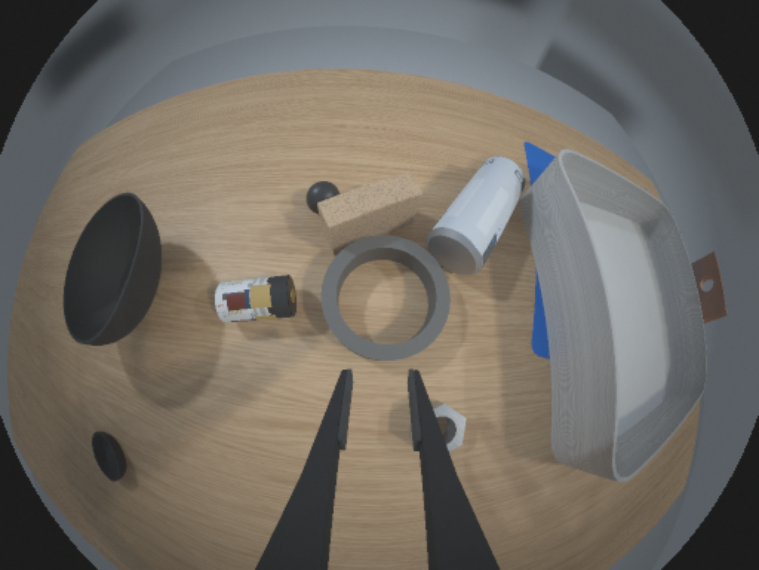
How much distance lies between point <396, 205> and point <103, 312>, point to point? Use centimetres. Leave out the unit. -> 33.3
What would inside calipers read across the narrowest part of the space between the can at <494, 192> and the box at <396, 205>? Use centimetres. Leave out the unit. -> 2.1
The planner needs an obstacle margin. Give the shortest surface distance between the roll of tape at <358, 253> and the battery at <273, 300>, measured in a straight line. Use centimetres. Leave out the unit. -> 2.2
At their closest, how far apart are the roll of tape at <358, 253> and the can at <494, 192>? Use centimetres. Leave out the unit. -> 0.8
